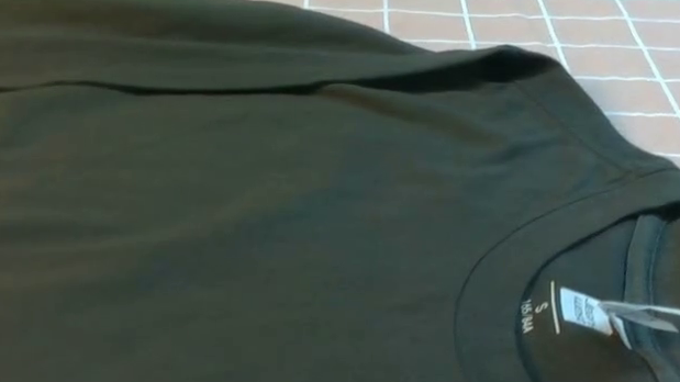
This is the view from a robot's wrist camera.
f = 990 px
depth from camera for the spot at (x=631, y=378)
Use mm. 333 mm
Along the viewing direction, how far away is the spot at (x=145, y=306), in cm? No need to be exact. 36 cm
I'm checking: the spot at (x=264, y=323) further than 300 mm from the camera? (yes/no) Yes
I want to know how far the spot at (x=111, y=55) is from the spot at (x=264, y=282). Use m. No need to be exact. 0.20 m
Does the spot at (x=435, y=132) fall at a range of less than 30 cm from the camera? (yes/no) No
